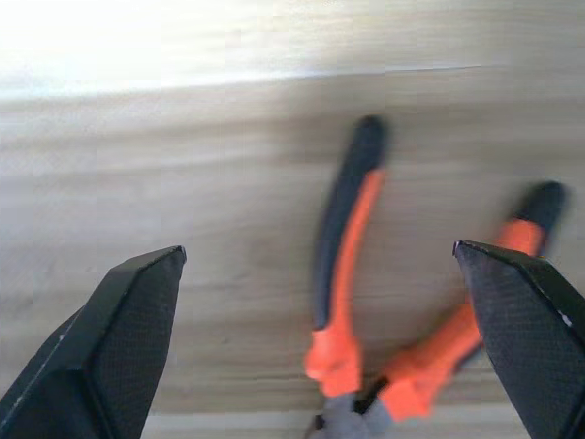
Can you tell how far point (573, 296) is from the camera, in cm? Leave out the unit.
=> 7.1
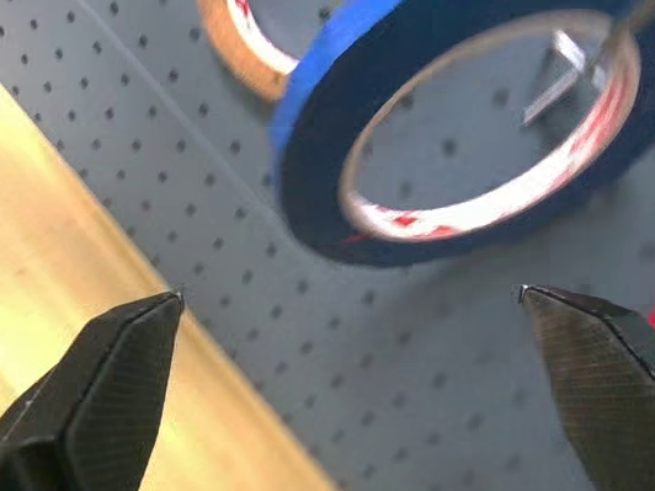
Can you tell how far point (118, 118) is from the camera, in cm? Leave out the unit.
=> 25.6
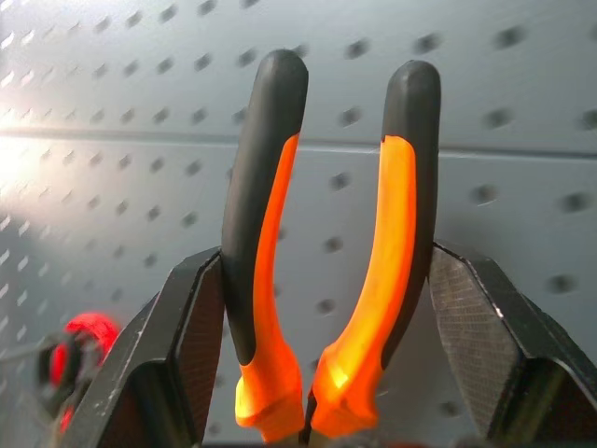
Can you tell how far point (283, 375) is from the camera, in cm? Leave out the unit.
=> 9.0
